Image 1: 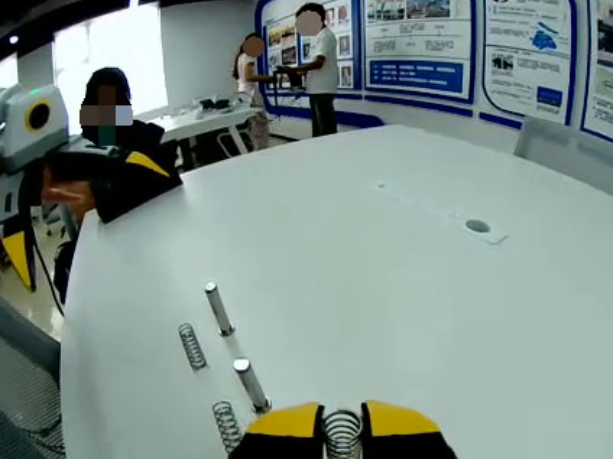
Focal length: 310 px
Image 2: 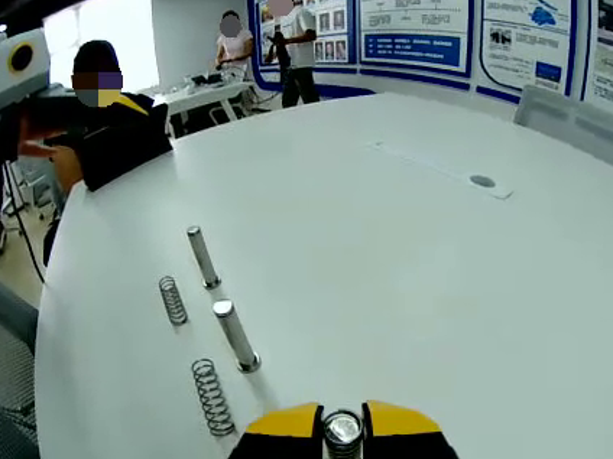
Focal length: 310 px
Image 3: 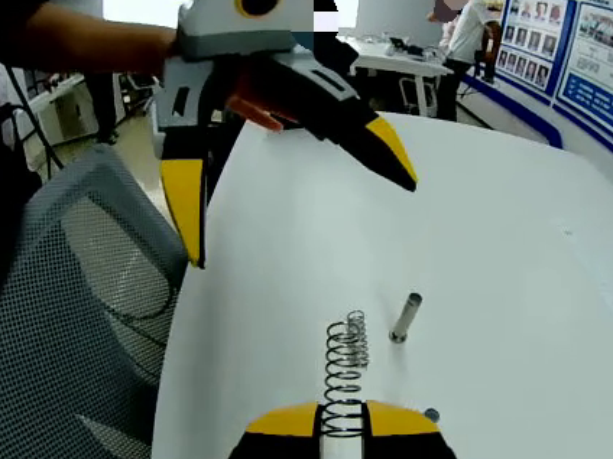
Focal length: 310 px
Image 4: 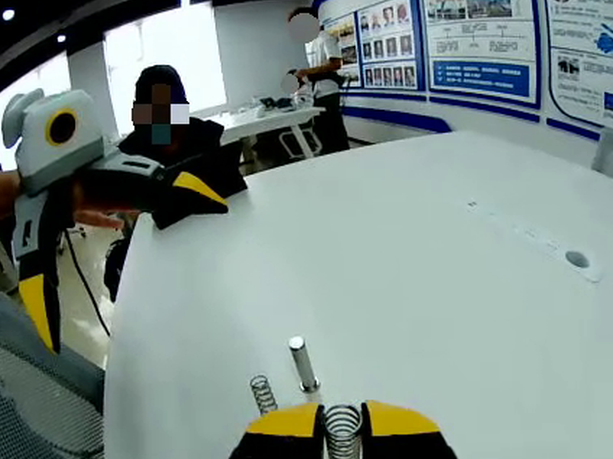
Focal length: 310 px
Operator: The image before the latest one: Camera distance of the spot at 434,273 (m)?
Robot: ~0.32 metres.
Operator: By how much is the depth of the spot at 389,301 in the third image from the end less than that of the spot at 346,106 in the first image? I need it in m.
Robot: 2.91 metres.
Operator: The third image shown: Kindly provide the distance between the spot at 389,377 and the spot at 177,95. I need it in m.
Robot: ~0.26 metres.
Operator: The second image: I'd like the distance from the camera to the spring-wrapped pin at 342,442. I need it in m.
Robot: ~0.09 metres.
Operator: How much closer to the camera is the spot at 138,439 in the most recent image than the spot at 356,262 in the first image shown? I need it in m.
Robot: 0.18 metres.
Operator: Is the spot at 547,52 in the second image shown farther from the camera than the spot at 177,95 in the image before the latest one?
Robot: Yes.
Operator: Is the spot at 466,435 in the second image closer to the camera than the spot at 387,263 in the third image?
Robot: Yes.
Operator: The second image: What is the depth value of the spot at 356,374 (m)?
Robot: ~0.17 metres.
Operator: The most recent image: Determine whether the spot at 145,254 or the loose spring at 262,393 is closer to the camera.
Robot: The loose spring at 262,393.
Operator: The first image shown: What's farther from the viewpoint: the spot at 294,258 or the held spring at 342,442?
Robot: The spot at 294,258.
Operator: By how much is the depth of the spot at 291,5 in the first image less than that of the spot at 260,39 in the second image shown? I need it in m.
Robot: 0.71 metres.
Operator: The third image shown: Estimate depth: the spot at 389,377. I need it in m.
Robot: ~0.23 metres.
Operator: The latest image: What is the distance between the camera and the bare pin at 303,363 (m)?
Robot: ~0.21 metres.
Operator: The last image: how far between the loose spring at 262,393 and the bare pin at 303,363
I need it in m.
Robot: ~0.05 metres.
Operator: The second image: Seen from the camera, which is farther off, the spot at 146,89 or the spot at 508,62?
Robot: The spot at 146,89.
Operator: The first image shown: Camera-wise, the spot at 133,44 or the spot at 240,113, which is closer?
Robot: The spot at 240,113.
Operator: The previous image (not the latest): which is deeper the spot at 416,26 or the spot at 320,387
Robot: The spot at 416,26.
